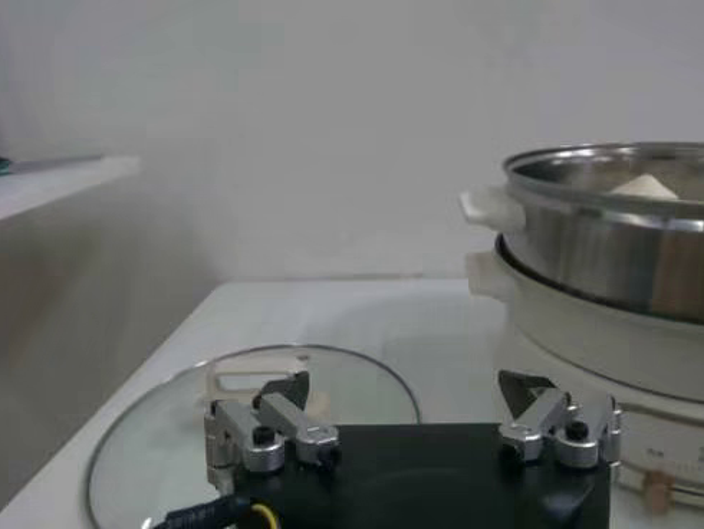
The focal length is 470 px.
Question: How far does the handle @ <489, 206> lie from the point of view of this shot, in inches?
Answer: 14.6 inches

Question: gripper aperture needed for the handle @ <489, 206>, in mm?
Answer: 48 millimeters

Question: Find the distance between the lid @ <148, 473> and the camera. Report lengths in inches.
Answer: 15.0 inches

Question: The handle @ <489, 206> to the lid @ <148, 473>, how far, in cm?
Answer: 34.8 centimeters

